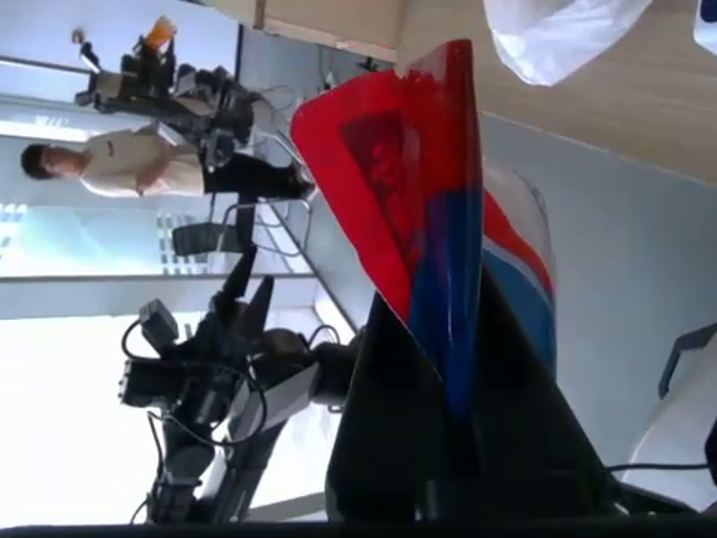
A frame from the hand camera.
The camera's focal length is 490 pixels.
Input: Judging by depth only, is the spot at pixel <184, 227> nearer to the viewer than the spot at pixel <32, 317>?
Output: No.
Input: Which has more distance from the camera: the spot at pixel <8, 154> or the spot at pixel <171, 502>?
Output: The spot at pixel <8, 154>.
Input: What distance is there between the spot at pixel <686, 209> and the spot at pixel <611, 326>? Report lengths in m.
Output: About 0.35 m.
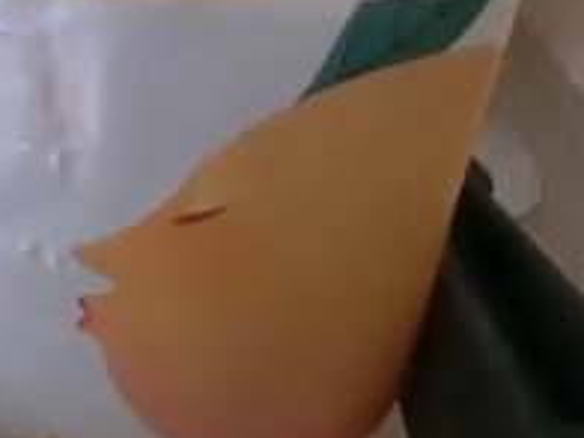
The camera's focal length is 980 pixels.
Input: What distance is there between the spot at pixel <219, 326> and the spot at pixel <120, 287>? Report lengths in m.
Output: About 0.01 m.
